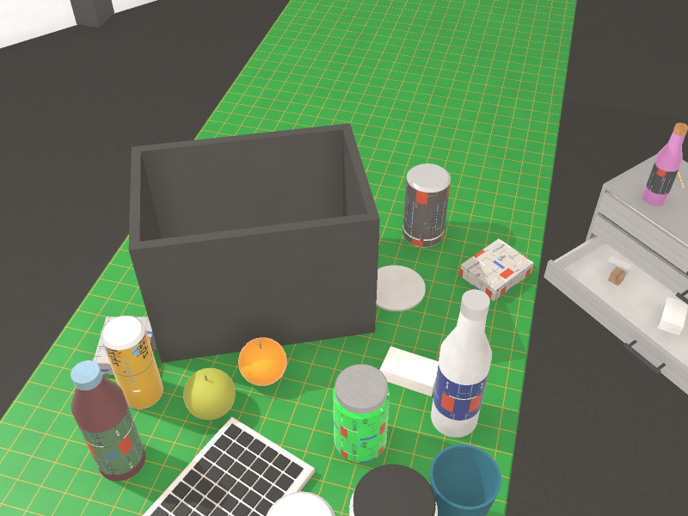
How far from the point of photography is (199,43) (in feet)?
10.974

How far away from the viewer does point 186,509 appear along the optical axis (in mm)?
875

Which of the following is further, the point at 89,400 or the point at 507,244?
the point at 507,244

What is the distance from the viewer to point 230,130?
1414 mm

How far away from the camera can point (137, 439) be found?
2.959 feet

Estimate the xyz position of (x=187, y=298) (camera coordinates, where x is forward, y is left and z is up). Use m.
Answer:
(0.960, 0.198, -0.052)

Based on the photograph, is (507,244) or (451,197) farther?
(451,197)

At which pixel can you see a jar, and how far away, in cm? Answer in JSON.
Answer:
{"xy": [360, 413], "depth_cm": 85.4}

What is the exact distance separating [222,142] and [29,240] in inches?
66.63

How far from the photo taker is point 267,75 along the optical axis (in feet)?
5.069

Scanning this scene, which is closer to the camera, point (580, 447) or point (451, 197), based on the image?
point (451, 197)

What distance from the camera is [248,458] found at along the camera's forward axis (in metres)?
0.920

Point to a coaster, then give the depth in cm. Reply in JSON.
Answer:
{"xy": [399, 288], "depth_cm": 113.1}

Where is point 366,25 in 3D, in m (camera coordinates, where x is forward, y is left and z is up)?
(1.685, -0.051, 0.518)

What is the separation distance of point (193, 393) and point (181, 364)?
10.6cm

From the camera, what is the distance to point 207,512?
34.33 inches

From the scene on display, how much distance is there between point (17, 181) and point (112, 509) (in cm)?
207.9

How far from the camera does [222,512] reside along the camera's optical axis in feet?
2.861

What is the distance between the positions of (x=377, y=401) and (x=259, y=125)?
73.1cm
